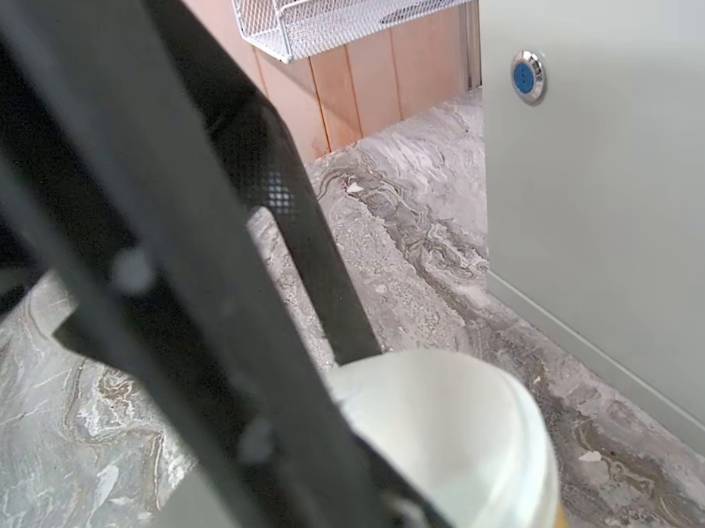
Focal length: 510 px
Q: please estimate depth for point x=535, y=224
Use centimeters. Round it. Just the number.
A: 32
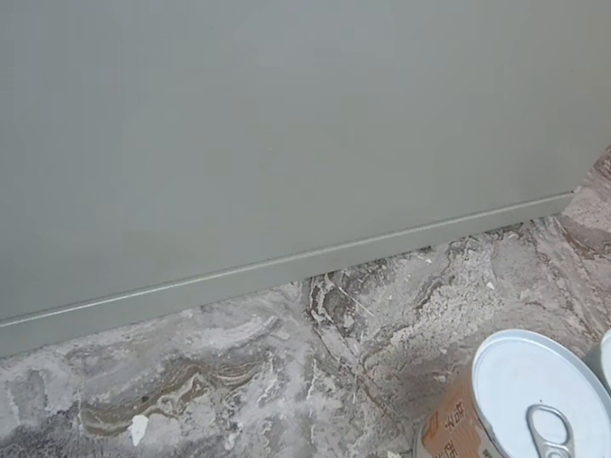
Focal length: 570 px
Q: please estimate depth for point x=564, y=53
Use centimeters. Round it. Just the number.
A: 31
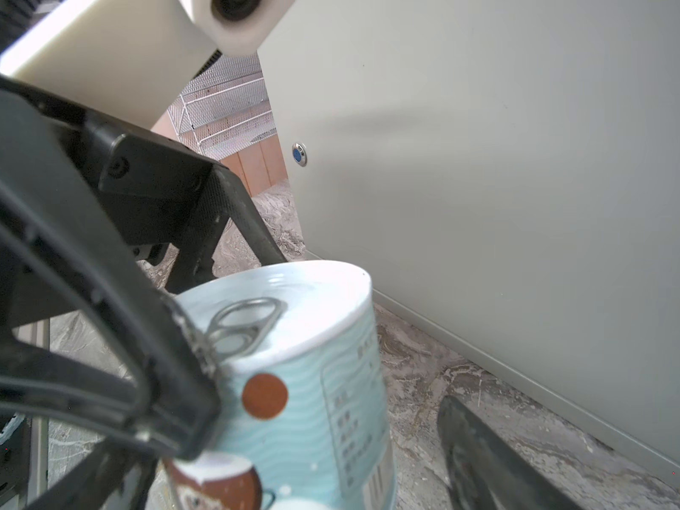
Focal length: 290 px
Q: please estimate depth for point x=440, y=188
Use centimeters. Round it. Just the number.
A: 23
